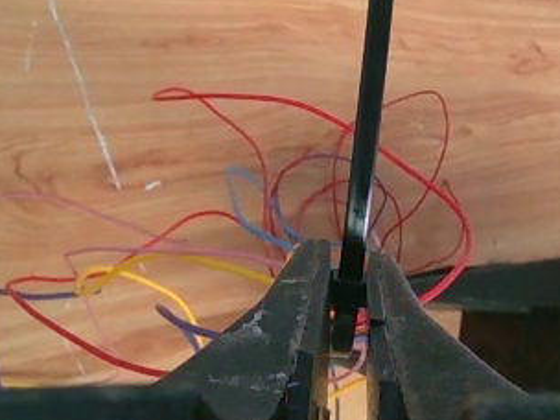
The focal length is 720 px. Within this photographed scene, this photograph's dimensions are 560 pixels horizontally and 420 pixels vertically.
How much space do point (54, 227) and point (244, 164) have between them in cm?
12.0

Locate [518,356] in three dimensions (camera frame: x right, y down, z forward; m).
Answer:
(0.103, 0.063, 0.304)

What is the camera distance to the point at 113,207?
401 mm

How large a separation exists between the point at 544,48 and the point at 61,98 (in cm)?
43.4

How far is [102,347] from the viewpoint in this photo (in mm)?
379

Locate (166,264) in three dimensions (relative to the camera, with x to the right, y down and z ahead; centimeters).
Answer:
(-6.1, 2.9, 40.7)

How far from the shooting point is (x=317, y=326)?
11.0cm

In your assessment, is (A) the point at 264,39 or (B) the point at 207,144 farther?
(A) the point at 264,39

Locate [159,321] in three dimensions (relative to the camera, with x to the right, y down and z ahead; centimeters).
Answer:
(-6.3, 5.9, 39.6)

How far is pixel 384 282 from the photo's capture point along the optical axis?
0.12 metres

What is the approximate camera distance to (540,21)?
2.096ft

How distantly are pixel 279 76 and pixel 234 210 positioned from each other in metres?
0.10

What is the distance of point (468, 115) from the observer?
558 mm

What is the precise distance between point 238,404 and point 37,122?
350mm

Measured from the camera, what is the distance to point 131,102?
1.386 ft

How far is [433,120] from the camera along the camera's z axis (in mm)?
537

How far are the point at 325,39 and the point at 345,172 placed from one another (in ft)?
0.33

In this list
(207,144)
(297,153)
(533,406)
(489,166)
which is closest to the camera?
(533,406)

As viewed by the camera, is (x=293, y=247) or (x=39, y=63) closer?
(x=39, y=63)

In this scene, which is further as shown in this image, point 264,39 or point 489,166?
point 489,166

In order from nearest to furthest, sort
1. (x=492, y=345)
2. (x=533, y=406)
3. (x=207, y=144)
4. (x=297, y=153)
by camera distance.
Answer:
(x=533, y=406), (x=492, y=345), (x=207, y=144), (x=297, y=153)

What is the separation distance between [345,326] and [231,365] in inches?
2.31

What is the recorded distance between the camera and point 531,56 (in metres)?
0.62
